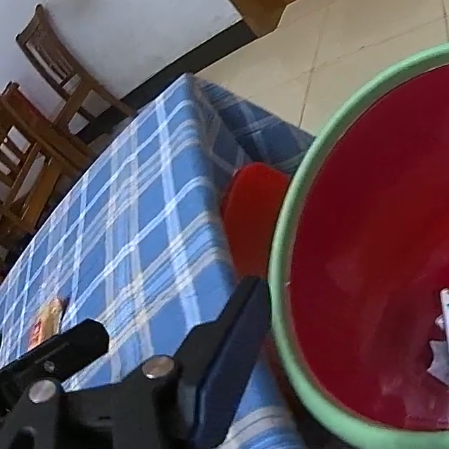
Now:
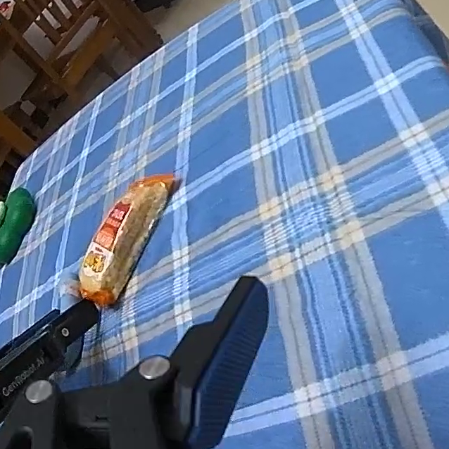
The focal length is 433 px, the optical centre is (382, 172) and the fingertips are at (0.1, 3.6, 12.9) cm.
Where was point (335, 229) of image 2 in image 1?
[135, 317]
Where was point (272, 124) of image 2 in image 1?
[115, 249]
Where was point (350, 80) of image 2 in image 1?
[155, 207]
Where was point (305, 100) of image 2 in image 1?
[132, 227]
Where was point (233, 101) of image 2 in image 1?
[100, 234]
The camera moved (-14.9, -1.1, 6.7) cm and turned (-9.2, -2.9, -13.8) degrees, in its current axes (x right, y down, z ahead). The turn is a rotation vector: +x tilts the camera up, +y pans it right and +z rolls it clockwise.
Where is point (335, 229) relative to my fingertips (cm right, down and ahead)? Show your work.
In image 1: (135, 317)
Lens distortion: too large to triangulate
Depth by eye ~ 20.2 cm
Right of the camera = (x - centre x) * depth / focal length = (335 - 382) * 20.2 / 433 = -2.2 cm
Down from the camera = (y - centre y) * depth / focal length = (229 - 172) * 20.2 / 433 = 2.7 cm
Offset = (right, down, depth) - fingertips = (-2.2, 2.7, 20.2) - (0.1, 3.6, 12.9) = (-2.3, -0.9, 7.3) cm
Is that point where the fingertips would close? no
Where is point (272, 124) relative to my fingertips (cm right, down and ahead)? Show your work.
In image 1: (115, 249)
Lens distortion: too large to triangulate
Depth by eye ~ 26.7 cm
Right of the camera ~ -7.0 cm
Down from the camera ~ -3.1 cm
Offset = (right, down, depth) - fingertips = (-7.0, -3.1, 26.7) - (0.1, 3.6, 12.9) = (-7.1, -6.7, 13.8) cm
Is that point where the fingertips would close? no
